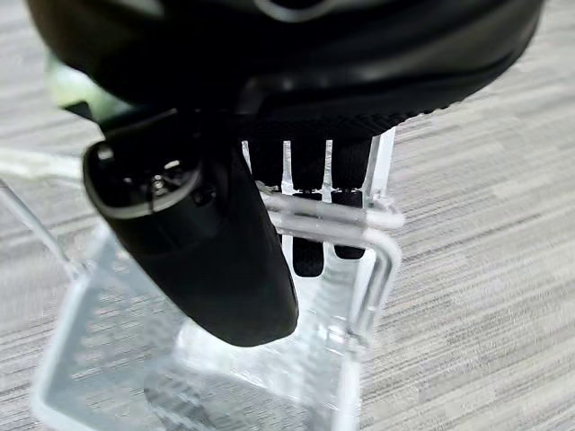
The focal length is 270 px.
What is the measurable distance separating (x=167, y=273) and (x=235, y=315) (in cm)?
2.9

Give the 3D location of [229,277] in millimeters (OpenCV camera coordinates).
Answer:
(-16, 15, 74)

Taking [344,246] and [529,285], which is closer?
[344,246]

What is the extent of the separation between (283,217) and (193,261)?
4.8 cm

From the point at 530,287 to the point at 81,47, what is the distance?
812 millimetres

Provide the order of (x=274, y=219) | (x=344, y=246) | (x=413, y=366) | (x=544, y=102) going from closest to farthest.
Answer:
(x=274, y=219)
(x=344, y=246)
(x=413, y=366)
(x=544, y=102)

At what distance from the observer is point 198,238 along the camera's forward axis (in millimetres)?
60

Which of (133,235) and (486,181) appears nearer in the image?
(133,235)

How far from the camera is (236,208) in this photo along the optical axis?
0.064m

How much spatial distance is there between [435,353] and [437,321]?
59mm

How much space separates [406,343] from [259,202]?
22.23 inches

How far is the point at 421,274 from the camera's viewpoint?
0.565 m

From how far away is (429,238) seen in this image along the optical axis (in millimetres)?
591

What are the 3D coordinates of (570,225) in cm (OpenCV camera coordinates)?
(70.9, 0.5, 66.5)

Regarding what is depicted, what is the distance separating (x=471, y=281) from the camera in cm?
57.7

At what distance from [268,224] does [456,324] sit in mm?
620

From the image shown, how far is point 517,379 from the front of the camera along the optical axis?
53.6 cm

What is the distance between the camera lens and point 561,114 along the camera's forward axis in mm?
772

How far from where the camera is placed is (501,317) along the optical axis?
0.565m

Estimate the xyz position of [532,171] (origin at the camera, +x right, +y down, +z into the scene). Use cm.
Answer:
(62.9, -13.3, 69.0)

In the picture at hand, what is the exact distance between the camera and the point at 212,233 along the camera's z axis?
6.2cm

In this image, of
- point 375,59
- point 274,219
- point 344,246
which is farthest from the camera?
point 344,246
